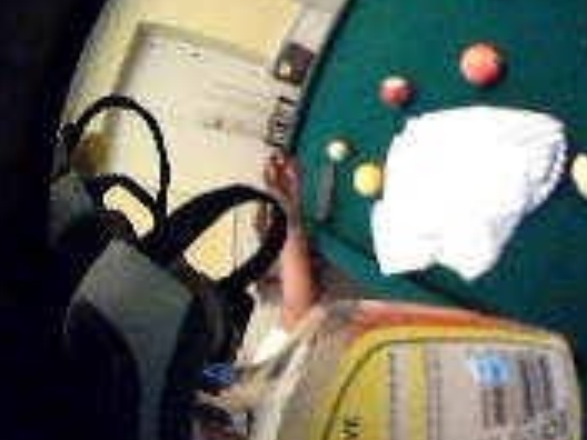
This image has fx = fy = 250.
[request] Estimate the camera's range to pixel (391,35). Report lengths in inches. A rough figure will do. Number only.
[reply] 22
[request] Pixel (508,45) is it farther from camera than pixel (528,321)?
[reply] Yep
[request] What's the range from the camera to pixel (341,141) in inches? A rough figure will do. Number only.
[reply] 26
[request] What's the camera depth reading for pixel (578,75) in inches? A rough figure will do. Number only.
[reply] 5
